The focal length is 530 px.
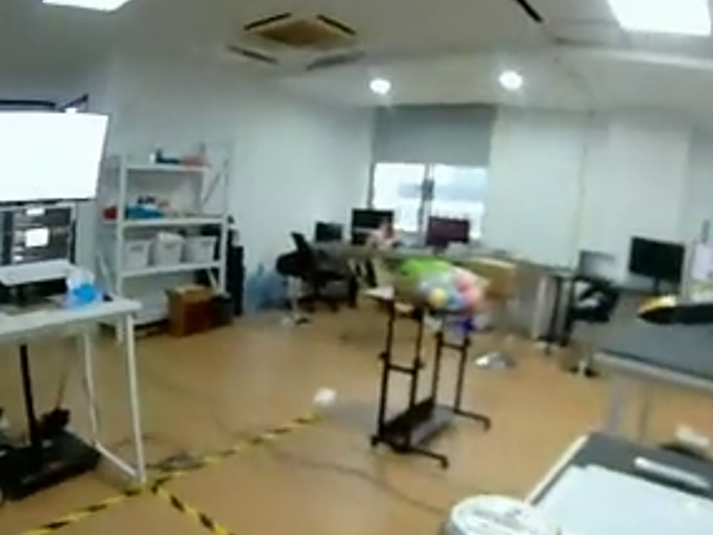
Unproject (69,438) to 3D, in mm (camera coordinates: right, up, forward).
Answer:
(-1382, -723, 2160)

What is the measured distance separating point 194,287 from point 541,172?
3.586 meters

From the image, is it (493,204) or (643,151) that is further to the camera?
(493,204)

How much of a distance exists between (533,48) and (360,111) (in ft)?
9.866

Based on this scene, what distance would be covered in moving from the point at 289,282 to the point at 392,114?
2324mm

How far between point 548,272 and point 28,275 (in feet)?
14.326

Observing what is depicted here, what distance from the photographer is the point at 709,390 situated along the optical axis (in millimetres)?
1263

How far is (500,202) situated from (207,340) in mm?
3253

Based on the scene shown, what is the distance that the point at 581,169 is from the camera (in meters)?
4.930

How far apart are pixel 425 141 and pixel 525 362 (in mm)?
2872

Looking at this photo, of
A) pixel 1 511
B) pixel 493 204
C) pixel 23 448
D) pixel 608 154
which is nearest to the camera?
pixel 1 511

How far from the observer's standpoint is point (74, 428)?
97.20 inches

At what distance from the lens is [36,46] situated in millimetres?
3780

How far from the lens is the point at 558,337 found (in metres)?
4.984

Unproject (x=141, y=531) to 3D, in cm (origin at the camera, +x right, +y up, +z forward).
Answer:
(-78.4, -87.6, 159.3)

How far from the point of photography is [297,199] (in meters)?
6.086

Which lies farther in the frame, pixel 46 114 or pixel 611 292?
pixel 611 292

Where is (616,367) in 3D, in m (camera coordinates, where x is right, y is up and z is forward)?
(0.790, -0.284, 1.463)

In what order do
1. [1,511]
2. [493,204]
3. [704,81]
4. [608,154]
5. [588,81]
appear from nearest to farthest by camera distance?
[1,511] < [704,81] < [588,81] < [608,154] < [493,204]

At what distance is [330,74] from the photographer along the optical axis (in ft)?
16.626

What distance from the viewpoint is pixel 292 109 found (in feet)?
19.108

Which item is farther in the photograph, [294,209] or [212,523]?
[294,209]

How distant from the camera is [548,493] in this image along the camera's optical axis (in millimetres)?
574
